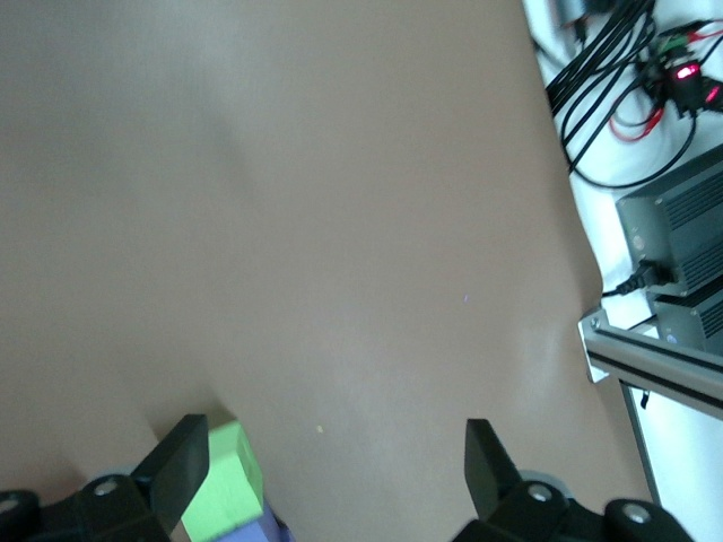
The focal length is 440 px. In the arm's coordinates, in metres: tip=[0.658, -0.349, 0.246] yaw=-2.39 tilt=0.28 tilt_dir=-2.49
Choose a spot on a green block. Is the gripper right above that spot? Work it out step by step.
Green block: pixel (229, 497)
Where the gripper would land: (278, 314)
Gap right in the image ≈ -0.050 m
Gap up in the image ≈ -0.130 m
Image right, in the arm's axes = (cos(yaw), sin(yaw)) = (cos(-2.39), sin(-2.39)) = (-0.731, -0.683)
Image up, in the arm's axes = (-sin(yaw), cos(yaw)) = (0.683, -0.731)
Move = gap right × image right + gap up × image up = -0.050 × (-0.731, -0.683) + (-0.130) × (0.683, -0.731) = (-0.052, 0.129) m
New position = tip + move = (0.658, -0.349) + (-0.052, 0.129) = (0.606, -0.220) m
Length of the move = √((-0.052)² + 0.129²) = 0.139 m
Lined up (within 0.02 m)? 0.139 ≥ 0.02, so no
